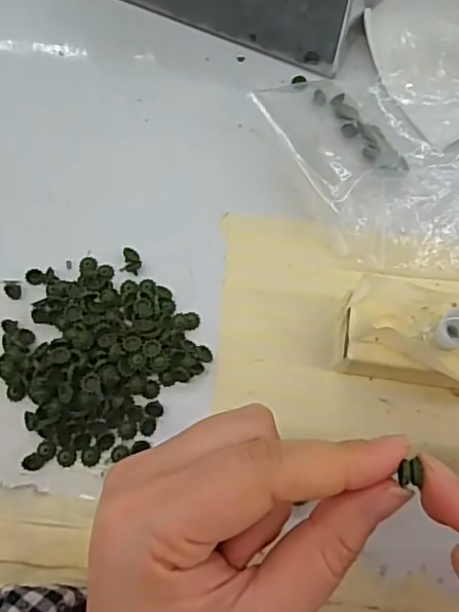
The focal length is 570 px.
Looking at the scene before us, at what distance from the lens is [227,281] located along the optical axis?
272 mm

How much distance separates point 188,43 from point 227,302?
15.1cm

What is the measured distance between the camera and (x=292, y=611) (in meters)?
0.17

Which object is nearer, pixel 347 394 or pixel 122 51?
pixel 347 394

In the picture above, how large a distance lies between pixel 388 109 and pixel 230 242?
0.11 metres

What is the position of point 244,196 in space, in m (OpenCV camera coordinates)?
(0.008, -0.055, 0.282)

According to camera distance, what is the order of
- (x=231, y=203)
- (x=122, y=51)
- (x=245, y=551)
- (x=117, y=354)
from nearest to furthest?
1. (x=245, y=551)
2. (x=117, y=354)
3. (x=231, y=203)
4. (x=122, y=51)

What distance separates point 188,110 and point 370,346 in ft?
0.52

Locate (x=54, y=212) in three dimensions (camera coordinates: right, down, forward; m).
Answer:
(-0.086, -0.047, 0.286)

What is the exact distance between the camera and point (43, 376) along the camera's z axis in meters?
0.25

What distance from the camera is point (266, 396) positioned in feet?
0.85

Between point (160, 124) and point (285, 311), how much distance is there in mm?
120

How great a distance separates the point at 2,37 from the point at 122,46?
0.07 metres

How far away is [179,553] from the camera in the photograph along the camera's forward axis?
15.9cm

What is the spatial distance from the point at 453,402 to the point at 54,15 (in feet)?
0.97

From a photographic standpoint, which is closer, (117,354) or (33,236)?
(117,354)

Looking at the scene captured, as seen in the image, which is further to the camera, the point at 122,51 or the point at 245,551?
the point at 122,51

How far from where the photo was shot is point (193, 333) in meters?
0.27

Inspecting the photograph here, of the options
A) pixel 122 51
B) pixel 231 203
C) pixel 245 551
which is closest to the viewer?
pixel 245 551

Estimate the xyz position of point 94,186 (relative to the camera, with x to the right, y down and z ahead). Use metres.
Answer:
(-0.068, -0.061, 0.289)

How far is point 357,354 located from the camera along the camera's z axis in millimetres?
229

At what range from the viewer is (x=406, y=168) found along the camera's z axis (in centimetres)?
27.8

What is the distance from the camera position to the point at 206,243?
10.94 inches
